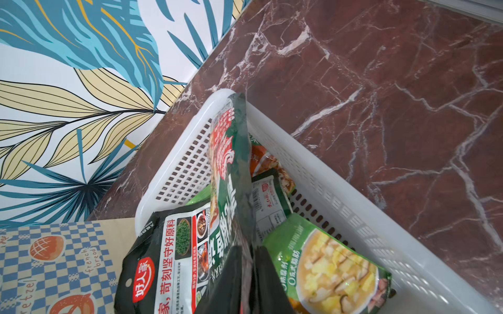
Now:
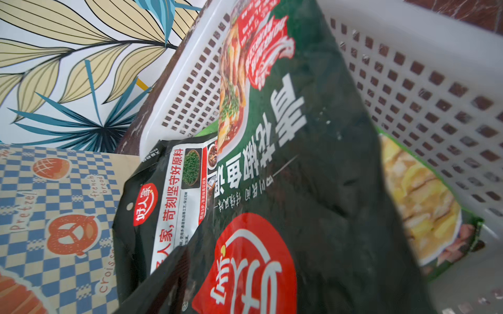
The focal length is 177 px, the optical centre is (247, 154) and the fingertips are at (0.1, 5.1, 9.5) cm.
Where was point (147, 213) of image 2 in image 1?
[146, 289]
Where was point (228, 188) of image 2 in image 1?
[218, 258]
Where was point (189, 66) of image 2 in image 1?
[181, 154]
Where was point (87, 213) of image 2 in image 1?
[83, 291]
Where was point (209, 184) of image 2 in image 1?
[199, 252]
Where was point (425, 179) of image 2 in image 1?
[346, 255]
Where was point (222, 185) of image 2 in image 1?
[214, 256]
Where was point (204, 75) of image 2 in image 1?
[193, 158]
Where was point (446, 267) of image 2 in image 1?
[376, 311]
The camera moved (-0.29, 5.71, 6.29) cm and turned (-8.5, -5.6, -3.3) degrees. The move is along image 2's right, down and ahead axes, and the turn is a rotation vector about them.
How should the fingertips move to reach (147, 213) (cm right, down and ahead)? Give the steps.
Same point in image 1: (146, 289)
Lens distortion: small, but non-square pixels can throw off triangulation
Depth by eye: about 20.0 cm
Right of the camera: about -11.3 cm
Down from the camera: about 6.3 cm
From the fingertips = (right, down, depth) - fingertips = (-11.3, 6.3, 20.0) - (0.1, 5.1, 9.5) = (-11.4, 1.2, 10.5) cm
Between the fingers? no
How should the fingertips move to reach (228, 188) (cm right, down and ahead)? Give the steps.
Same point in image 1: (218, 258)
Lens distortion: small, but non-square pixels can throw off triangulation
Depth by eye: about 13.3 cm
Right of the camera: about -1.4 cm
Down from the camera: about 2.4 cm
From the fingertips = (right, down, depth) - fingertips = (-1.4, 2.4, 13.3) - (0.1, 5.1, 9.5) = (-1.5, -2.7, 3.8) cm
Between the fingers? no
